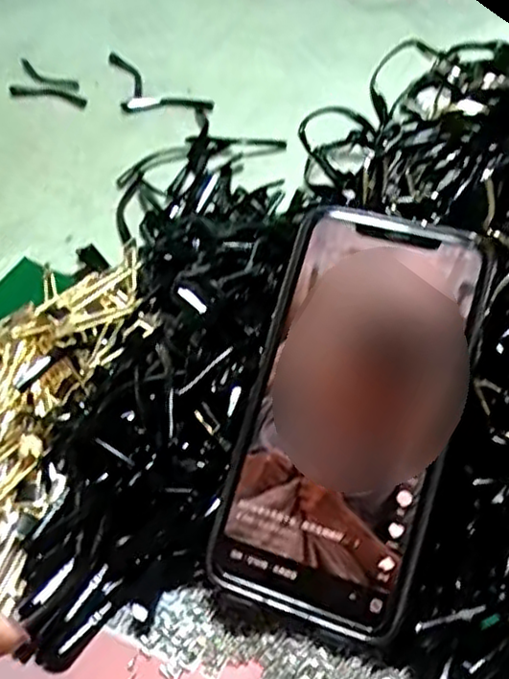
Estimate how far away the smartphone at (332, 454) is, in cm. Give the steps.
Opposite edges: (411, 221), (298, 620)
True size across the view ≈ 16.2 cm
Apparent size = √((411 - 298)² + (620 - 221)²) = 415 px
Focal length ≈ 710 px
Distance = focal length · true size / apparent size = 710 · 16.2 / 415 = 27.7 cm
